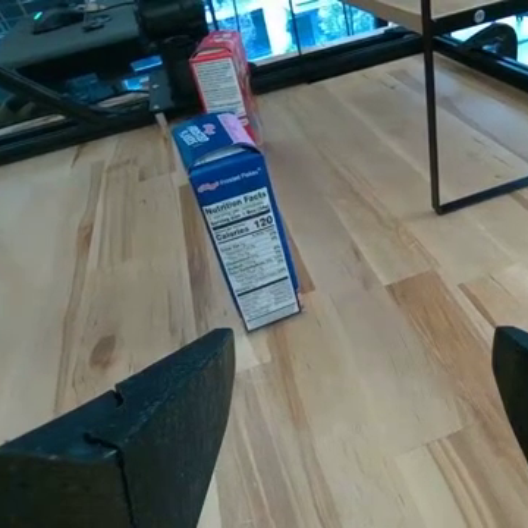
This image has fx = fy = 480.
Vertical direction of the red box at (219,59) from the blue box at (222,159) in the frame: up
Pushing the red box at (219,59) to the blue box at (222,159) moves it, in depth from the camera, closer
